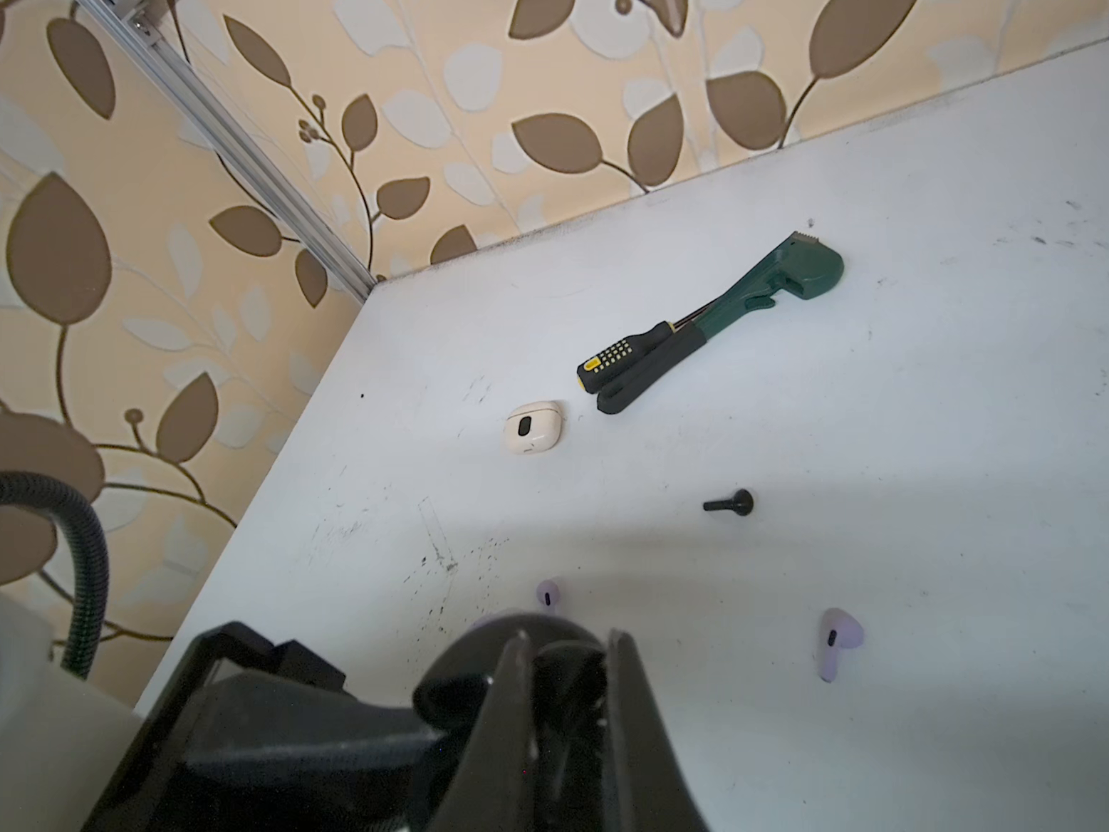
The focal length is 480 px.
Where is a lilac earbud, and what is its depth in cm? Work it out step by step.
Location: (842, 631)
Edges: (817, 660), (852, 616)
Apparent span = √((852 - 817)² + (660 - 616)²) = 56 px
True span ≈ 2.8 cm
Distance from the camera = focal length · true span / apparent span = 480 · 2.8 / 56 = 24.0 cm
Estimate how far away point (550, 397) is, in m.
0.461
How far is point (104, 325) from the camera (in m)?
0.537
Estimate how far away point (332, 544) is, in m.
0.477
